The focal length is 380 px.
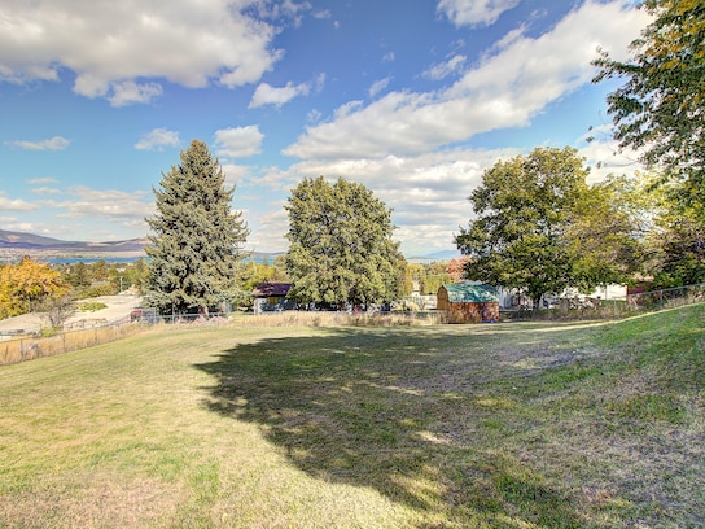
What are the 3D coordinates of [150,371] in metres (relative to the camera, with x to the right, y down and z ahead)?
(-5.77, 3.05, 10.75)

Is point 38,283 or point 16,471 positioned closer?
point 16,471

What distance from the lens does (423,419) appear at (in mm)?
5806

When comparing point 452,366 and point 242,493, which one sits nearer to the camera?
point 242,493

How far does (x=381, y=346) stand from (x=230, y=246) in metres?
19.8

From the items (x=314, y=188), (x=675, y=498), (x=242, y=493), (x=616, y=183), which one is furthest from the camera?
(x=314, y=188)

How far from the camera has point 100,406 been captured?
7477 millimetres

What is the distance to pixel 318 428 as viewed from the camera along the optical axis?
19.0 feet

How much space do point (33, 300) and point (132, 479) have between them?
54.0m

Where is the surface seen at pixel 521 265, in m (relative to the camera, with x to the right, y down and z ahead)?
(11.53, 0.04, 26.37)

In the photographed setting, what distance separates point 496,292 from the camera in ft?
106

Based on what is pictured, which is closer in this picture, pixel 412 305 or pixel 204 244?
pixel 204 244

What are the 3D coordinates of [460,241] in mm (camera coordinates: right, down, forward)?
(8371, -1764, 29846)

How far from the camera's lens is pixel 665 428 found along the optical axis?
438cm

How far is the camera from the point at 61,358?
1503 centimetres

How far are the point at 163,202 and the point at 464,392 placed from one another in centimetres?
2649

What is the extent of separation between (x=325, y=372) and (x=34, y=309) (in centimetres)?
4879

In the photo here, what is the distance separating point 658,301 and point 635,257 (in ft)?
11.8

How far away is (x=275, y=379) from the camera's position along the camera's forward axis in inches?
365

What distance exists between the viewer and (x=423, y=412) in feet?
20.0

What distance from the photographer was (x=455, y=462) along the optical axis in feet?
14.2

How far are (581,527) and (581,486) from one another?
62 centimetres

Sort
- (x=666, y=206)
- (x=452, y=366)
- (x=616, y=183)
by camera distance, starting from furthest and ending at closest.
(x=616, y=183) > (x=666, y=206) > (x=452, y=366)
